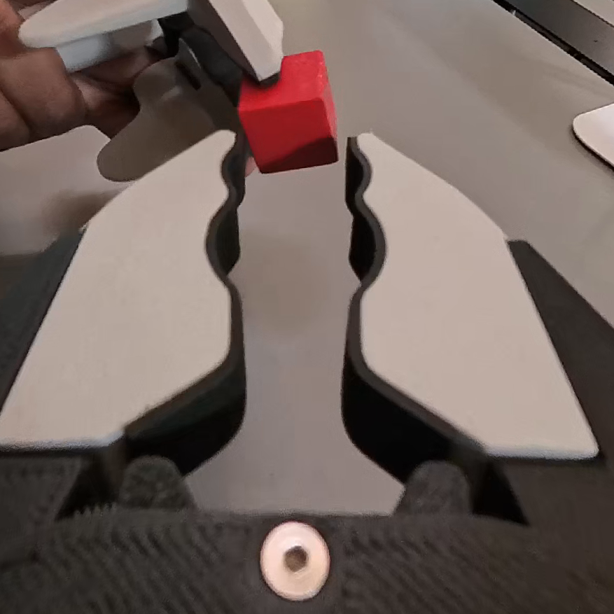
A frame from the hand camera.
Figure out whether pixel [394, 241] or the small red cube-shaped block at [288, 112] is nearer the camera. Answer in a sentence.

Looking at the small red cube-shaped block at [288, 112] and pixel [394, 241], what sits nearer the lens is pixel [394, 241].

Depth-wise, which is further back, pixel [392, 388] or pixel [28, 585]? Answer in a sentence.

When pixel [392, 388] and pixel [28, 585] are compared by camera distance, the farther is pixel [392, 388].

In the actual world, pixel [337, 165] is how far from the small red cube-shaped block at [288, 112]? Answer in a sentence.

Going straight from pixel [337, 165] to the small red cube-shaped block at [288, 112] covers 0.214 m.

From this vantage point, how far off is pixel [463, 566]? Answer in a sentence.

Pixel [463, 566] sits 0.058 m from the camera.

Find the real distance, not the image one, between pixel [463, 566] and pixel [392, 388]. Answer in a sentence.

Measured in 3D, the distance from pixel [463, 566] to pixel [392, 388] is 0.022 m.

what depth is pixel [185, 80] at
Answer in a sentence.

The distance between the lens and pixel [185, 80] is 0.188 m.

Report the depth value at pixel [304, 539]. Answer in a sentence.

The estimated depth of pixel [304, 539] from the camera is 0.060 m.

